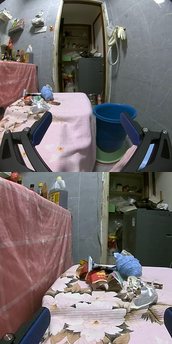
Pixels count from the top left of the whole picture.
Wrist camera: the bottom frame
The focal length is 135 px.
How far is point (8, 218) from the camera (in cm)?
17.8
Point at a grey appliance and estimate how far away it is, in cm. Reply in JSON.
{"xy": [149, 235], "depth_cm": 132.2}
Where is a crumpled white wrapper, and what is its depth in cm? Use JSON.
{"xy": [141, 294], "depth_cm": 25.3}
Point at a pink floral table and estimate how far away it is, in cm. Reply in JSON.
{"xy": [105, 341], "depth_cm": 18.7}
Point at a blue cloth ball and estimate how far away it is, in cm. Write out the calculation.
Position in the image: (128, 265)
Edge pixels: (115, 266), (139, 262)
Size in pixels = √((139 - 115)² + (266 - 262)²) = 24 px
Actual size ≈ 7.2 cm
Depth = focal length · actual size / size in pixels = 135 · 7.2 / 24 = 40.5 cm
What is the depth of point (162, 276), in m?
0.453
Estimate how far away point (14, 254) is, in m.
0.207
